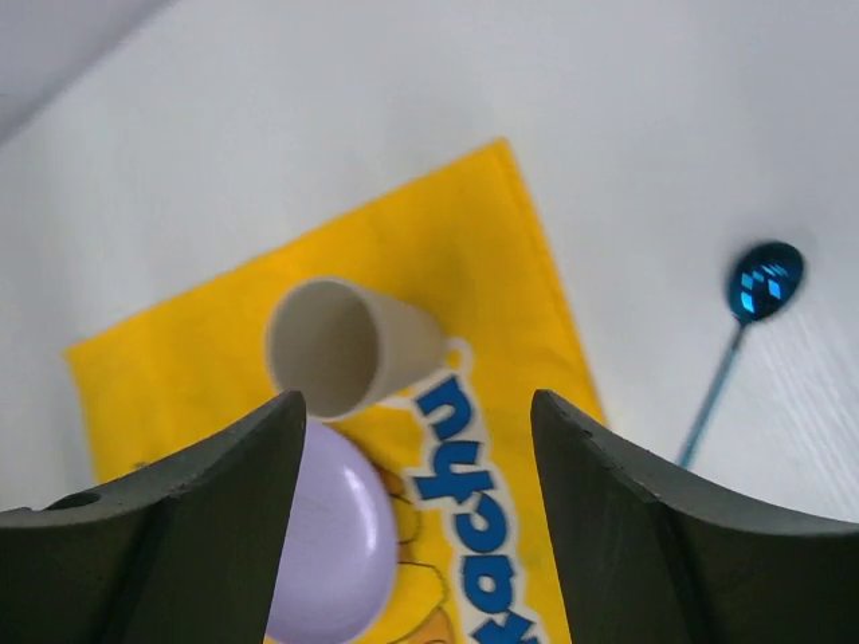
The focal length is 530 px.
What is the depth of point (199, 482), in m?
0.082
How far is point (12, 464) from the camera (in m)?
0.645
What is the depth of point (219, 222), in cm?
51.2
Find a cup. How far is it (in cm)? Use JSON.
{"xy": [346, 345], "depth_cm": 39.5}
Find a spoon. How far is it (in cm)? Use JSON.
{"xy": [765, 278], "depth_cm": 31.7}
